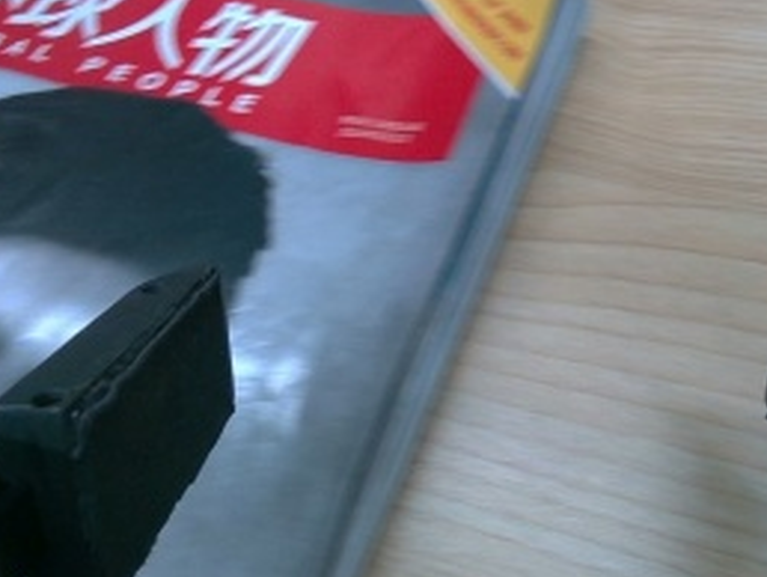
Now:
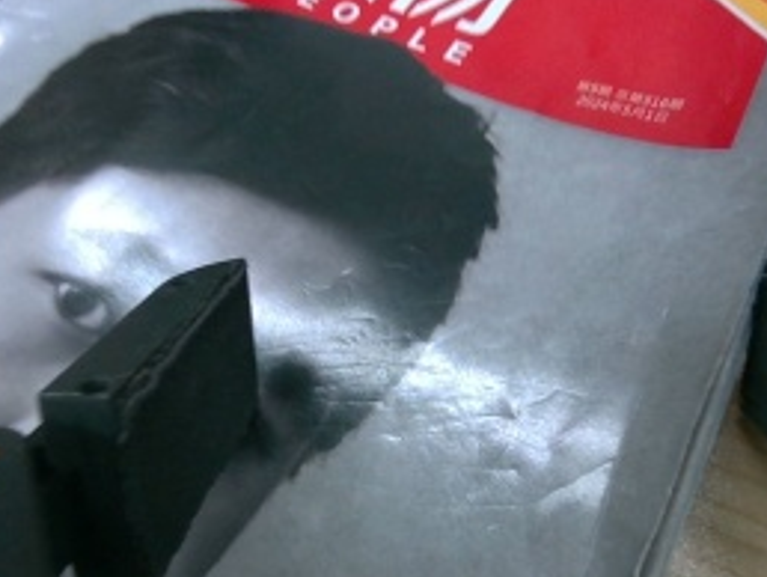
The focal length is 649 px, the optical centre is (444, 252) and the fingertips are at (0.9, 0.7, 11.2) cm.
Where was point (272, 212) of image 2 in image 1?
[81, 259]
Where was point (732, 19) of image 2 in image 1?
[462, 52]
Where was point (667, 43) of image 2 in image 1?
[412, 77]
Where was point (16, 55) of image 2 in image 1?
out of view
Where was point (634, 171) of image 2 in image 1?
[380, 186]
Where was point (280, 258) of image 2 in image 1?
[86, 297]
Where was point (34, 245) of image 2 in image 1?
out of view
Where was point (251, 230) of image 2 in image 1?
[62, 277]
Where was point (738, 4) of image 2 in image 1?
[469, 39]
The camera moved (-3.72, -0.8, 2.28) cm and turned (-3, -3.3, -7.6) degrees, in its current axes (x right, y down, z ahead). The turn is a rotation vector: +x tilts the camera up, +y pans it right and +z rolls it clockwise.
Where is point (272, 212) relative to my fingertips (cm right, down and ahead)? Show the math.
Match in image 1: (81, 259)
Lens distortion: small
With the camera's turn undone = (81, 259) rotated by (3, 3.3, 7.6) degrees = (132, 181)
Shift in x = 132 - 272 = -140 px
Pixels from centre = 132 - 444 = -312 px
Depth = (focal length * move right - pixels from centre * move ahead) / shift = (649 * (-3.72) - (-312) * 2.28) / (-140) = (-2414.28 - (-711.36)) / (-140) = -1702.92 / (-140) = 12.2 cm
Right of the camera = (x - centre x) * depth / focal length = (272 - 444) * 12.2 / 649 = -3.2 cm
Down from the camera = (y - centre y) * depth / focal length = (212 - 252) * 12.2 / 649 = -0.8 cm
Offset = (right, down, depth) - fingertips = (-3.2, -0.8, 12.2) - (0.9, 0.7, 11.2) = (-4.1, -1.5, 1.0) cm
Between the fingers? maybe
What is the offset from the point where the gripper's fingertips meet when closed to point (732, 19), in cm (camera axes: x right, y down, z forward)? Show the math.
Match in image 1: (462, 52)
Lens distortion: small
With the camera's turn undone = (462, 52) rotated by (3, 3.3, 7.6) degrees = (529, 20)
Shift in x = 529 - 732 = -203 px
Pixels from centre = 529 - 444 = 85 px
Depth = (focal length * move right - pixels from centre * move ahead) / shift = (649 * (-3.72) - 85 * 2.28) / (-203) = (-2414.28 - 193.8) / (-203) = -2608.08 / (-203) = 12.8 cm
Right of the camera = (x - centre x) * depth / focal length = (732 - 444) * 12.8 / 649 = 5.7 cm
Down from the camera = (y - centre y) * depth / focal length = (19 - 252) * 12.8 / 649 = -4.6 cm
Offset = (right, down, depth) - fingertips = (5.7, -4.6, 12.8) - (0.9, 0.7, 11.2) = (4.8, -5.3, 1.6) cm
Between the fingers? no
